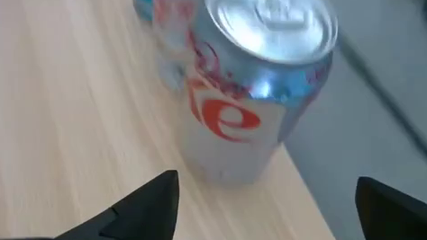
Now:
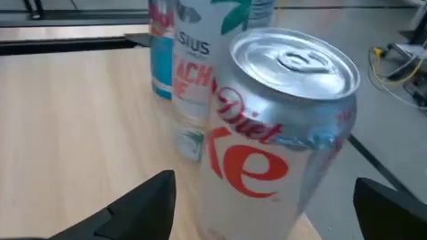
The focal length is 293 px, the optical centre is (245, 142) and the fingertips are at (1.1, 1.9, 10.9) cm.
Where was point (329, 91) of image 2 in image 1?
[304, 50]
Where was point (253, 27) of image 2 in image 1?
out of view
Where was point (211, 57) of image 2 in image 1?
out of view
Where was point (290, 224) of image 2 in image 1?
[265, 161]
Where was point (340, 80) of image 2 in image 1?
[319, 34]
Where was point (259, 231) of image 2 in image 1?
[236, 165]
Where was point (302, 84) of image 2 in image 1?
[276, 43]
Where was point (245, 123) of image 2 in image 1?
[220, 80]
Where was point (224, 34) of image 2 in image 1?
out of view
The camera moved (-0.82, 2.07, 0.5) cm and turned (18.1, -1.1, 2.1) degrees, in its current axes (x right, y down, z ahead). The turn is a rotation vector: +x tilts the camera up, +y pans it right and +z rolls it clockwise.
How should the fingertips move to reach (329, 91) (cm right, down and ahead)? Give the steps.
Match in image 1: (304, 50)
Lens distortion: small
Without the rotation = (304, 50) rotated by (-18.1, 1.1, -2.1) degrees = (305, 143)
Shift in y = 143 - 91 = 52 px
Pixels from centre = 143 - 142 = 1 px
Depth = (focal length * move down - pixels from centre * move ahead) / shift = (293 * 2.07 - 1 * 0.5) / 52 = (606.51 - 0.5) / 52 = 606.01 / 52 = 11.7 cm
Right of the camera = (x - centre x) * depth / focal length = (329 - 245) * 11.7 / 293 = 3.4 cm
Down from the camera = (y - centre y) * depth / focal length = (91 - 142) * 11.7 / 293 = -2.0 cm
Offset = (right, down, depth) - fingertips = (3.4, -2.0, 11.7) - (1.1, 1.9, 10.9) = (2.3, -3.9, 0.8) cm
Would closing now pinch that exact spot? no
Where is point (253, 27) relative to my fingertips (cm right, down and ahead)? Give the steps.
Match in image 1: out of view, so can't triangulate
Depth ~ 15.5 cm
Right of the camera = (x - centre x) * depth / focal length = (253 - 245) * 15.5 / 293 = 0.4 cm
Down from the camera = (y - centre y) * depth / focal length = (27 - 142) * 15.5 / 293 = -6.1 cm
Offset = (right, down, depth) - fingertips = (0.4, -6.1, 15.5) - (1.1, 1.9, 10.9) = (-0.7, -8.0, 4.6) cm
Would closing now pinch that exact spot? no
